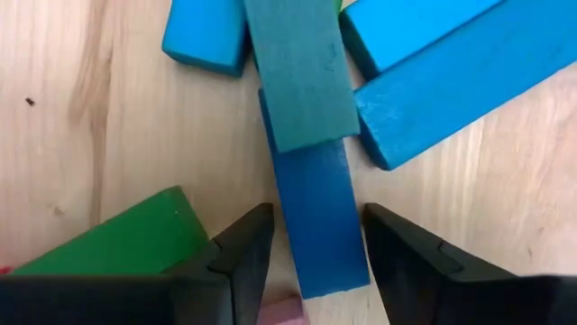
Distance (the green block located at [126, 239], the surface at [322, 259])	2.4 inches
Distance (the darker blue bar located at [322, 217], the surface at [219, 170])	1.5 inches
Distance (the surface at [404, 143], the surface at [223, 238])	2.3 inches
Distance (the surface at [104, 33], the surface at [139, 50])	0.5 inches
